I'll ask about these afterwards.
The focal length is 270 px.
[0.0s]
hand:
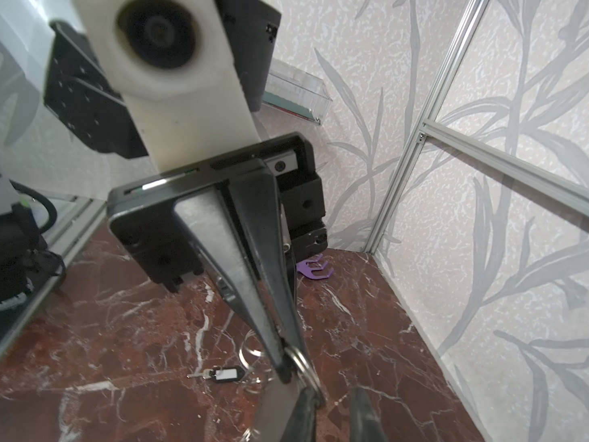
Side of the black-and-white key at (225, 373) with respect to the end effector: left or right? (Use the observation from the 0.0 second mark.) left
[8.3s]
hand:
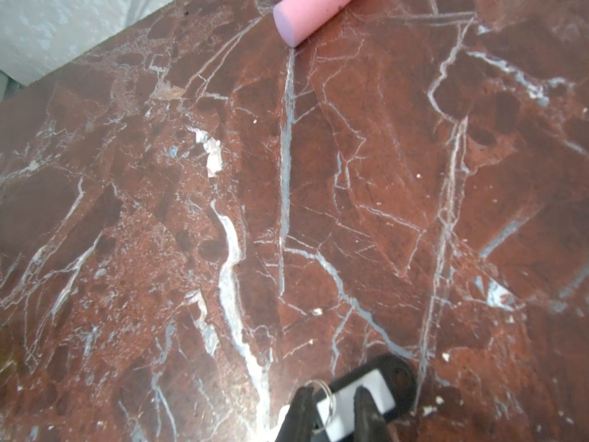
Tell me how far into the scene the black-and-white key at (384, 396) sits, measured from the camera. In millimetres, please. 110 millimetres
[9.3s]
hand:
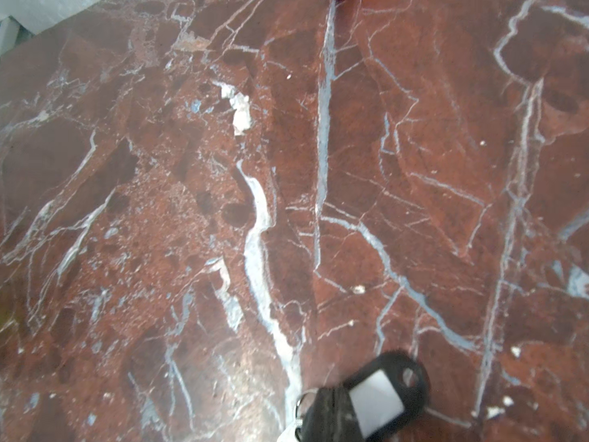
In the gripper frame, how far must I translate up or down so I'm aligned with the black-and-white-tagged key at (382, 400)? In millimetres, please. down by 3 millimetres
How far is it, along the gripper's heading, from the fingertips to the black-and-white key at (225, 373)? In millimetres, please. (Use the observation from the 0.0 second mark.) 231 millimetres
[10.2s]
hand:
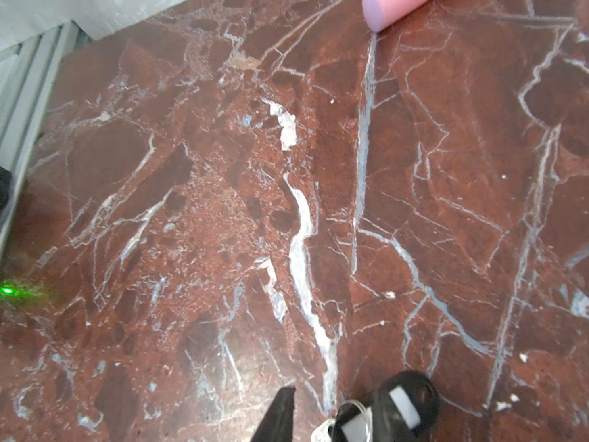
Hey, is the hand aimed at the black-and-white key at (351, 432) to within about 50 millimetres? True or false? true
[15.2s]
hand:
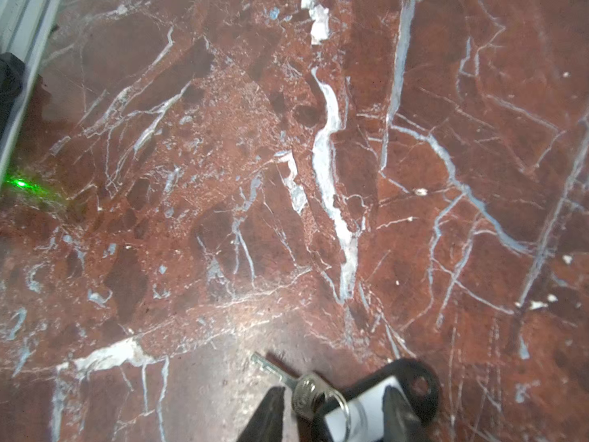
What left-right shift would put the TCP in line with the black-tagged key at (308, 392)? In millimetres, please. left by 7 millimetres
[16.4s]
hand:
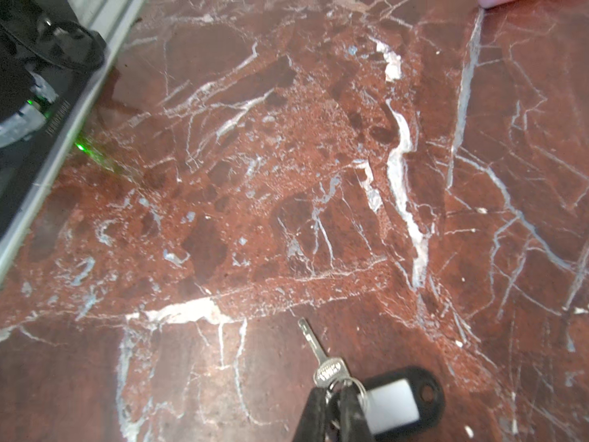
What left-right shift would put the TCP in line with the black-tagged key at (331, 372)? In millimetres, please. right by 2 millimetres
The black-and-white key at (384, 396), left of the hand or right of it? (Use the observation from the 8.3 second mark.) right
